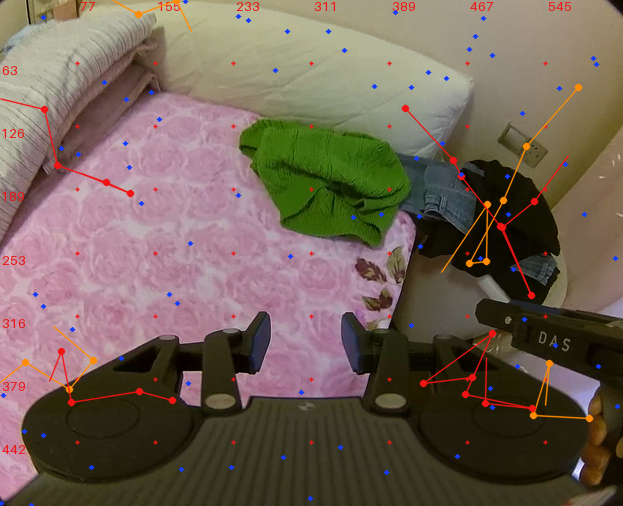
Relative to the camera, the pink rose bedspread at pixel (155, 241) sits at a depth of 47.8 centimeters.
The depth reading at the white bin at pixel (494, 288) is 53.0 centimeters.
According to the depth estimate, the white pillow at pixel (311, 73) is 57.5 centimeters from the camera.
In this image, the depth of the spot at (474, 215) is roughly 54.6 centimeters.
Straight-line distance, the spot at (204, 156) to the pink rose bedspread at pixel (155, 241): 22.9 centimeters.
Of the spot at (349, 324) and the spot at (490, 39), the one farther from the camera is the spot at (490, 39).
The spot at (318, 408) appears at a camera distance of 6.2 centimeters.
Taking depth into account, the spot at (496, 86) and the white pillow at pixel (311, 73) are 49.7 centimeters apart.
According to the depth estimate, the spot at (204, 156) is 58.8 centimeters from the camera.
